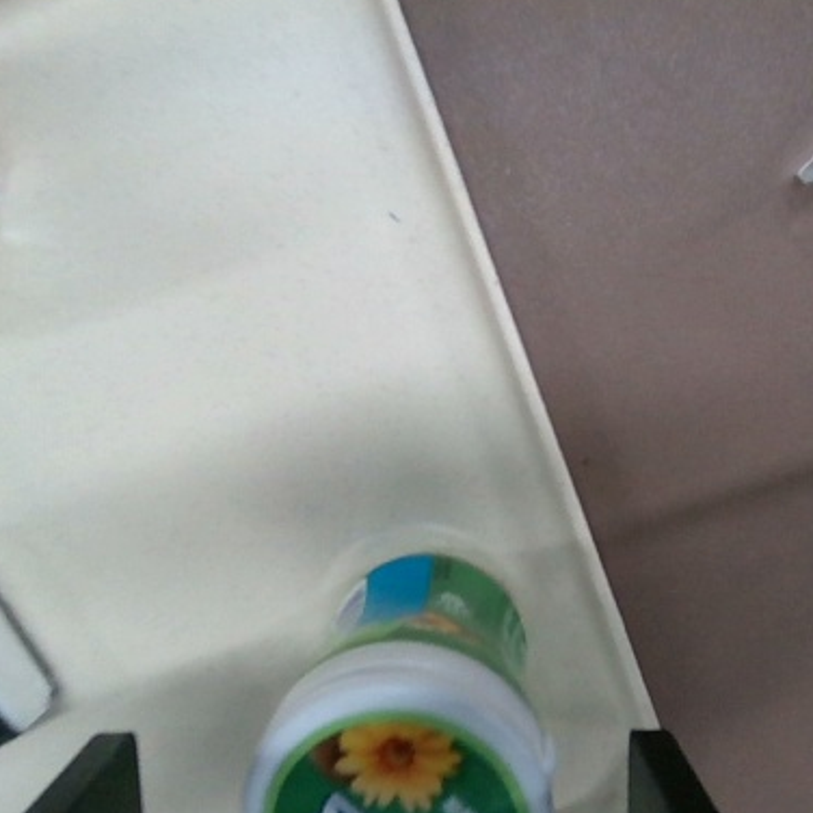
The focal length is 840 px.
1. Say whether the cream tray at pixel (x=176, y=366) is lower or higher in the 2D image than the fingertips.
Higher.
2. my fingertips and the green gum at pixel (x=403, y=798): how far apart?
Approximately 1.6 cm.
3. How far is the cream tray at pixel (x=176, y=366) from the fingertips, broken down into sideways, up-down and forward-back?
5.9 cm to the left; 6.8 cm up; 6.6 cm forward.
